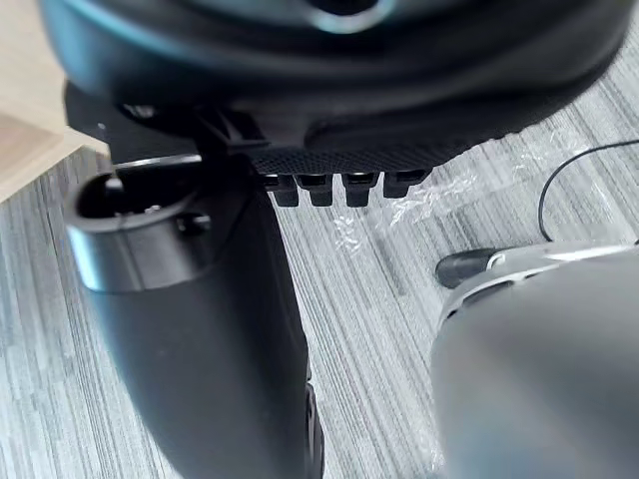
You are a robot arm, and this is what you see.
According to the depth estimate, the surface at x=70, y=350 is 31.1in from the camera.
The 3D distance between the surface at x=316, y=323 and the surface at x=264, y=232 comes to 22.4in.
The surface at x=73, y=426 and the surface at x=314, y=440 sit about 40.1in from each other.
